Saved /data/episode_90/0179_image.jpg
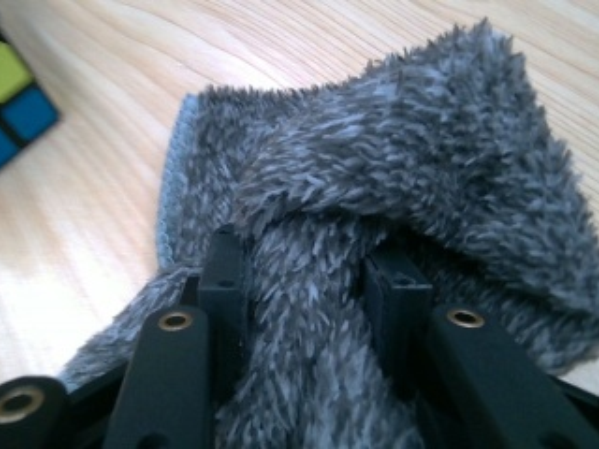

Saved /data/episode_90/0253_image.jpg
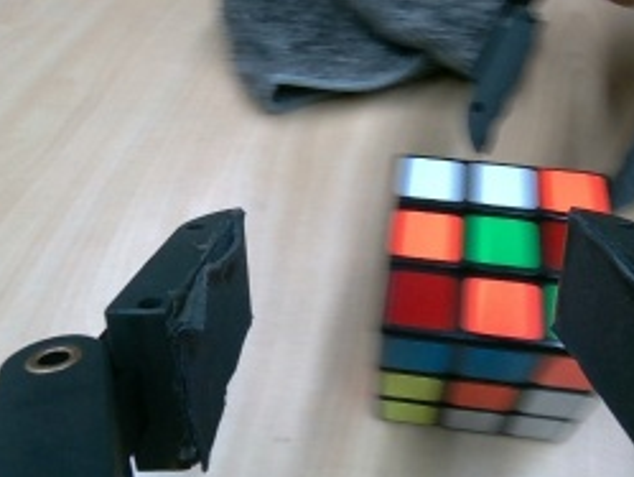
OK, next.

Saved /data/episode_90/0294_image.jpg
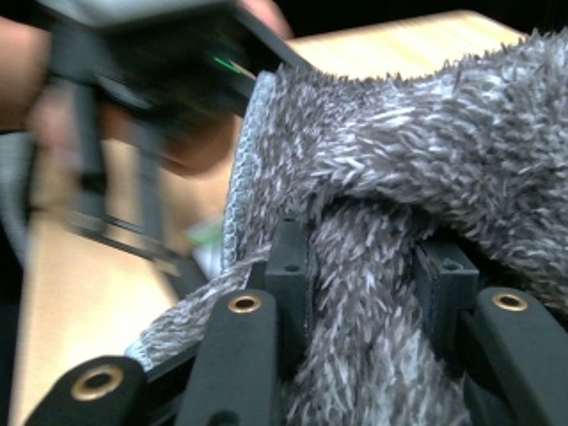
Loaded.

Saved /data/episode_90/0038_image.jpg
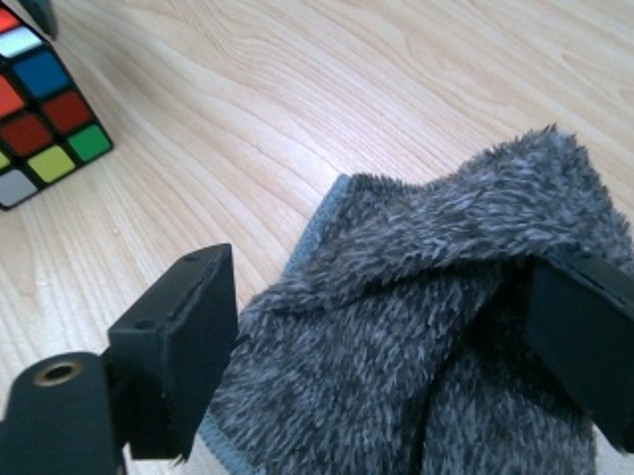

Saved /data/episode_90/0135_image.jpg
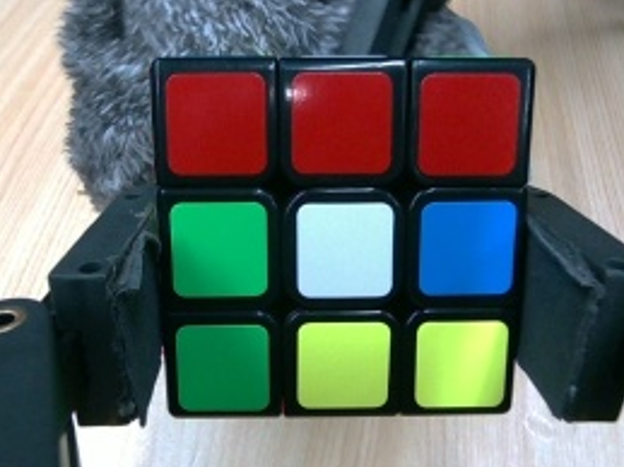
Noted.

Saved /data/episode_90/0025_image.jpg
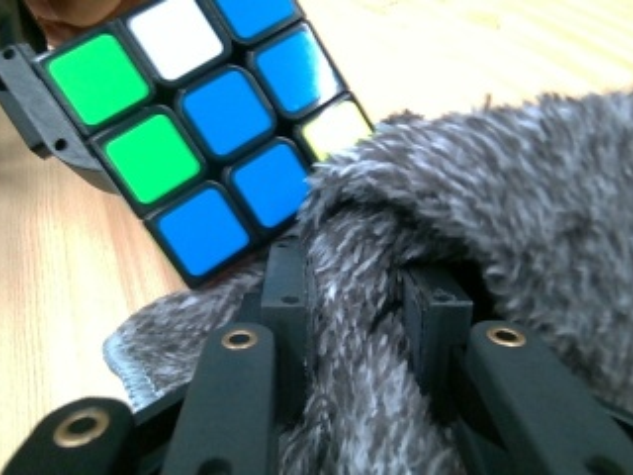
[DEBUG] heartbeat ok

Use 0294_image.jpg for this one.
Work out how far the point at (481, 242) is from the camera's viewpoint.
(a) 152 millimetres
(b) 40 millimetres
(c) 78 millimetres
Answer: c
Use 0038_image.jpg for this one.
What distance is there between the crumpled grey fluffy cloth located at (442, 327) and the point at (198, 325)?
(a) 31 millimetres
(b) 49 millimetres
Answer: b
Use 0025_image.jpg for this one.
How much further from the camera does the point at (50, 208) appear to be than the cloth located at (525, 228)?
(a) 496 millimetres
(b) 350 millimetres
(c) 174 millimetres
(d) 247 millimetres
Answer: c
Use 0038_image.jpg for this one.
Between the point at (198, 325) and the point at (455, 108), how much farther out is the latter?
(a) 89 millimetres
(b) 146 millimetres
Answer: b
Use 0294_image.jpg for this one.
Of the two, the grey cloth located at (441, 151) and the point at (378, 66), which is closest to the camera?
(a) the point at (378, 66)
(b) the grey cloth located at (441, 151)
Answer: b
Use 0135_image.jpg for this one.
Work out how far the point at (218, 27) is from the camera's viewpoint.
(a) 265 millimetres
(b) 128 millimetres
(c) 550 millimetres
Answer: b
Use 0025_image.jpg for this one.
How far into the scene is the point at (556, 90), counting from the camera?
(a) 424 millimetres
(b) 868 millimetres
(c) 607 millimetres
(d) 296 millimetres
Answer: d
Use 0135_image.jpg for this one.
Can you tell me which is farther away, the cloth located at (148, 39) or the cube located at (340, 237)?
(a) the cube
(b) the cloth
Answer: b
